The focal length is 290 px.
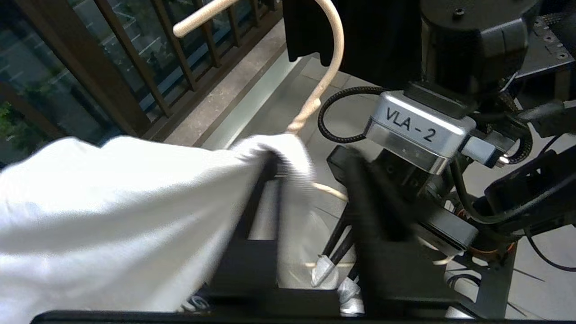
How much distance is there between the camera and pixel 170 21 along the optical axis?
816mm

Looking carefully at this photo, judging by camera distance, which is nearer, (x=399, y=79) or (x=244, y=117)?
(x=399, y=79)

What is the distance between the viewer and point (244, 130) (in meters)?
1.25

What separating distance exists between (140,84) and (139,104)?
0.06m

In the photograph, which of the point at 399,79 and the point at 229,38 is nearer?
the point at 399,79

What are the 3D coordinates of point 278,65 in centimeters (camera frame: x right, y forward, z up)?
(-4.8, 129.0, 44.1)

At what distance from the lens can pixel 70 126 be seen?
0.73 metres

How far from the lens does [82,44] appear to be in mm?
643

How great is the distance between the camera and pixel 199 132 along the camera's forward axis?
38.25 inches

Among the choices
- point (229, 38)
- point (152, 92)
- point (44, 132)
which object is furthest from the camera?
point (229, 38)

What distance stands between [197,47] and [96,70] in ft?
1.16

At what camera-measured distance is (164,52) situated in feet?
2.84

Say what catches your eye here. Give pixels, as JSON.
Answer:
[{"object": "hanger", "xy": [331, 67]}]

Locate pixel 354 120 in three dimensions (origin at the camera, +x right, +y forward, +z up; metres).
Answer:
(0.294, 1.316, 0.200)

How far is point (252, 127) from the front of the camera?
50.79 inches

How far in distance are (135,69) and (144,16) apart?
0.14 meters

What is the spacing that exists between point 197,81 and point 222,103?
109 millimetres

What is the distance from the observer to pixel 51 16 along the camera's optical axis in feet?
1.88
